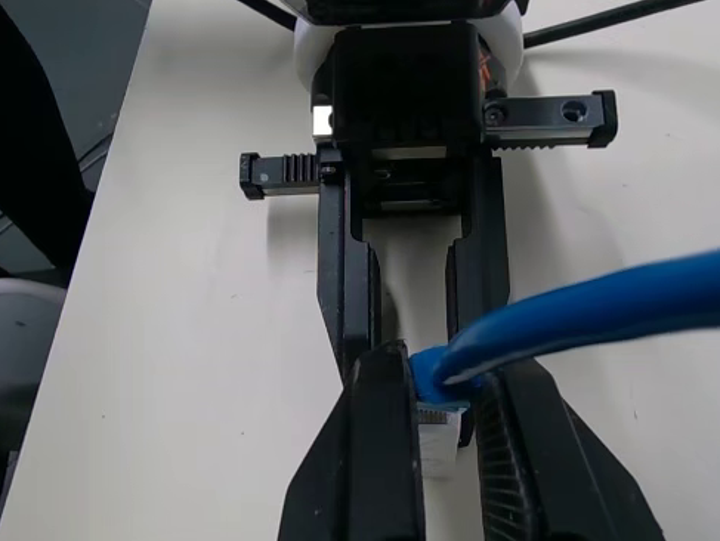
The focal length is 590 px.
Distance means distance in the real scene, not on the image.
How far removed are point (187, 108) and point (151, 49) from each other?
4.4 centimetres

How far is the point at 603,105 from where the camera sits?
0.146 meters

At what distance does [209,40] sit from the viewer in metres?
0.257

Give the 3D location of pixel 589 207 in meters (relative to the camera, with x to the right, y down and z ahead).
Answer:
(0.076, -0.021, 0.192)

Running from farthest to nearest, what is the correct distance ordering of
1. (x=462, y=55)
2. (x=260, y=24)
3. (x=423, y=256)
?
(x=260, y=24) > (x=423, y=256) > (x=462, y=55)

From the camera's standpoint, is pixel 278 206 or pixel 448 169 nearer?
pixel 448 169

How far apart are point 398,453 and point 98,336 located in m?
0.147

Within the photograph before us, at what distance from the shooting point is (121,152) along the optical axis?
0.227m

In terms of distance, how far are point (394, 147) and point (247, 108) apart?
11.2 cm

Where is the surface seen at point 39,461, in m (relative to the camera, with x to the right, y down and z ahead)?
(-0.092, 0.055, 0.166)

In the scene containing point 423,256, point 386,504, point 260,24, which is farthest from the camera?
point 260,24

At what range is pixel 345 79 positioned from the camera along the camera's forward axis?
14.0 centimetres

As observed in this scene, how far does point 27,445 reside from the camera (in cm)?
16.9

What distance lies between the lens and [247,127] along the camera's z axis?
227mm

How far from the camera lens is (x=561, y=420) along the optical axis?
0.070 m

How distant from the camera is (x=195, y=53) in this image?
0.254 metres

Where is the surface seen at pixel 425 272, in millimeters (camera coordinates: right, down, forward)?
(21, 1, 183)

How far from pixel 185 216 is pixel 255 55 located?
83 mm

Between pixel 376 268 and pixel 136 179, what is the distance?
11.4cm

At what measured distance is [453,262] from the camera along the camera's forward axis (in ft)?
0.476

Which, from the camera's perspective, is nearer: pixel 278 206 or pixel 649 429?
pixel 649 429

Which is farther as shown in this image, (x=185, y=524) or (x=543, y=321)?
(x=185, y=524)
